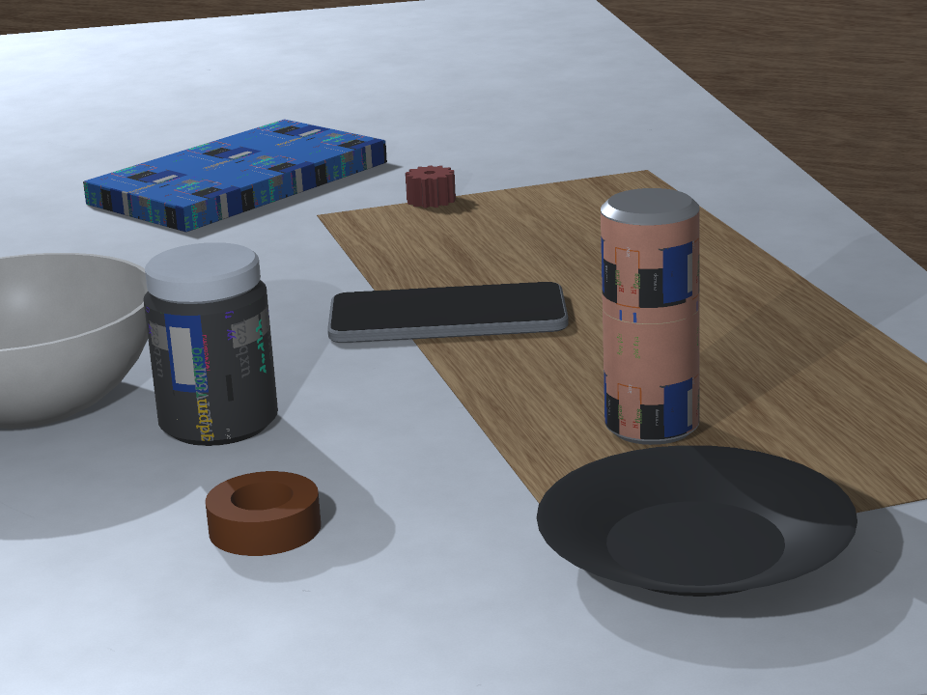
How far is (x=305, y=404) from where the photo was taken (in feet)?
3.60

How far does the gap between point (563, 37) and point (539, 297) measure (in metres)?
0.81

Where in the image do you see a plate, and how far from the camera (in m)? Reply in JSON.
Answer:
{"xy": [696, 519], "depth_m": 0.928}

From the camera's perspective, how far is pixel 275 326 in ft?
4.00

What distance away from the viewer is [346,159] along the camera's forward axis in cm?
152.1

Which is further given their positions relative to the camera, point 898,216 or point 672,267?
point 898,216

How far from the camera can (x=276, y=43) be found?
6.565ft

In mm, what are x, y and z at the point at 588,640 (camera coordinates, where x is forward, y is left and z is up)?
(836, -57, -133)

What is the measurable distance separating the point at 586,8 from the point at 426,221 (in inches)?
30.19

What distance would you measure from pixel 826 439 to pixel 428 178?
506mm

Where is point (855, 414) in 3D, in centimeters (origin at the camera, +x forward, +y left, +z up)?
(104.5, -22.1, -3.8)

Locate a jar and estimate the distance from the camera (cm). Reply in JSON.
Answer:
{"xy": [210, 344], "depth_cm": 102.0}

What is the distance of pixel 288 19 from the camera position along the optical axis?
2114mm

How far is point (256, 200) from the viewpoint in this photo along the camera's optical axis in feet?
4.78

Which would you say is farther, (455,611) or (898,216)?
(898,216)

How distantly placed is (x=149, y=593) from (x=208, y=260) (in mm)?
220

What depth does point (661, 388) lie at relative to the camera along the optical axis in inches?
39.53

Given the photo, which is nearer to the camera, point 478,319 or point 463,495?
point 463,495

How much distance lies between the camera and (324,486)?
995 millimetres
